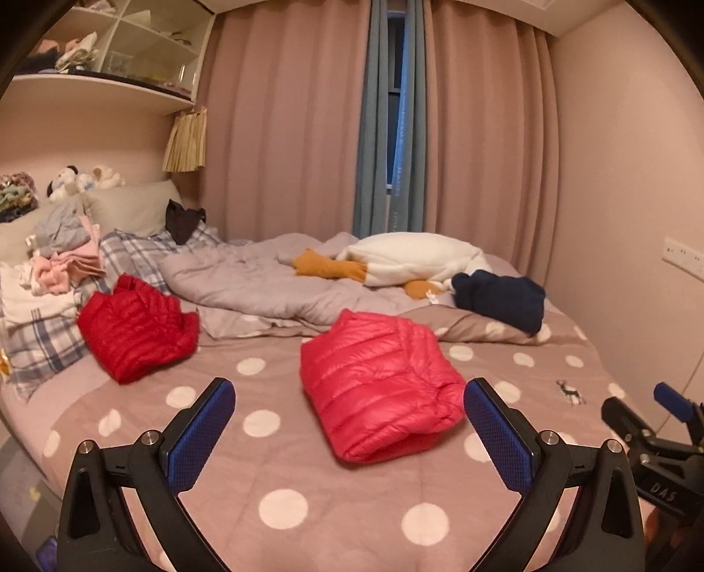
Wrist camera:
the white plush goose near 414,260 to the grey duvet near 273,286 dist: 43.2 centimeters
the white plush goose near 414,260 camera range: 77.9 centimeters
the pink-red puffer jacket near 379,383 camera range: 34.8 centimeters
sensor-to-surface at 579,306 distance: 106.3 centimeters
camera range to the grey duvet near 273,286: 81.0 centimeters
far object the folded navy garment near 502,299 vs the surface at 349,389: the folded navy garment near 502,299
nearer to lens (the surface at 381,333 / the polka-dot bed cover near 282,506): the polka-dot bed cover near 282,506
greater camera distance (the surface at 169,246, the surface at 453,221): the surface at 453,221
